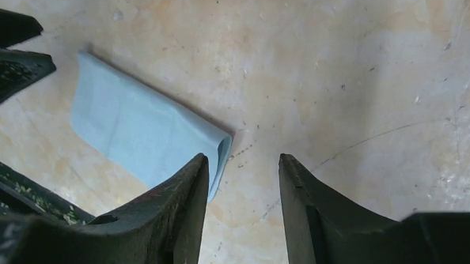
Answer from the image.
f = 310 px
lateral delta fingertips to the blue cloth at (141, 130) Left 7.6 centimetres
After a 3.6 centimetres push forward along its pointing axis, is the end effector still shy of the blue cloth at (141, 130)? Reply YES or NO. YES
